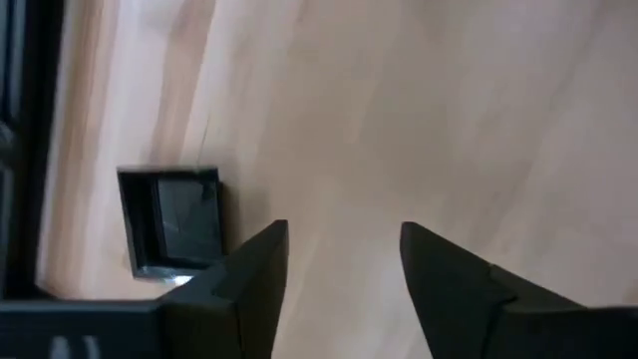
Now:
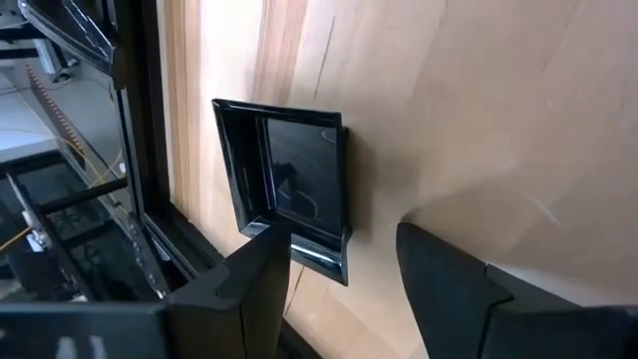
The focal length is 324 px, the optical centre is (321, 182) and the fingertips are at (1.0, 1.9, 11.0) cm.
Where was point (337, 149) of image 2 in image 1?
[217, 197]
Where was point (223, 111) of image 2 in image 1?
[125, 175]
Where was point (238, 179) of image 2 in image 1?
[137, 230]
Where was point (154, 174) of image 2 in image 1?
[23, 258]
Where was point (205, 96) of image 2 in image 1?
[101, 169]
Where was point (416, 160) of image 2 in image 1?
[265, 195]
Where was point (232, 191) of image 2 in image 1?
[131, 241]
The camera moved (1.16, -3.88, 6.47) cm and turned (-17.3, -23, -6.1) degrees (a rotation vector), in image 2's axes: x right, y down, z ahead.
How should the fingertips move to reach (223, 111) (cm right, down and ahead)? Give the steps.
Match in image 1: (125, 175)
Lens distortion: small
Corrected for the turn = (125, 175) rotated by (17.3, 23, 6.1) degrees = (276, 68)
Shift in x = 276 - 223 = 53 px
Pixels from centre = 276 - 321 = -45 px
Depth = (focal length * move right - pixels from centre * move ahead) / shift = (324 * 1.16 - (-45) * 6.47) / 53 = (375.84 - (-291.15)) / 53 = 666.99 / 53 = 12.6 cm
Right of the camera = (x - centre x) * depth / focal length = (223 - 321) * 12.6 / 324 = -3.8 cm
Down from the camera = (y - centre y) * depth / focal length = (111 - 182) * 12.6 / 324 = -2.8 cm
Offset = (right, down, depth) - fingertips = (-3.8, -2.8, 12.6) - (1.0, 1.9, 11.0) = (-4.8, -4.7, 1.6) cm
Between the fingers? no
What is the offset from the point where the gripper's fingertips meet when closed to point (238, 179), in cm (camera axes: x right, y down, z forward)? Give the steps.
Match in image 1: (137, 230)
Lens distortion: small
Corrected for the turn = (137, 230) rotated by (17.3, 23, 6.1) degrees = (285, 119)
Shift in y = 119 - 179 = -60 px
Pixels from centre = 119 - 182 = -63 px
Depth = (focal length * move down - pixels from centre * move ahead) / shift = (324 * (-3.88) - (-63) * 6.47) / (-60) = (-1257.12 - (-407.61)) / (-60) = -849.51 / (-60) = 14.2 cm
Right of the camera = (x - centre x) * depth / focal length = (238 - 321) * 14.2 / 324 = -3.6 cm
Down from the camera = (y - centre y) * depth / focal length = (179 - 182) * 14.2 / 324 = -0.1 cm
Offset = (right, down, depth) - fingertips = (-3.6, -0.1, 14.2) - (1.0, 1.9, 11.0) = (-4.6, -2.0, 3.2) cm
Between the fingers? no
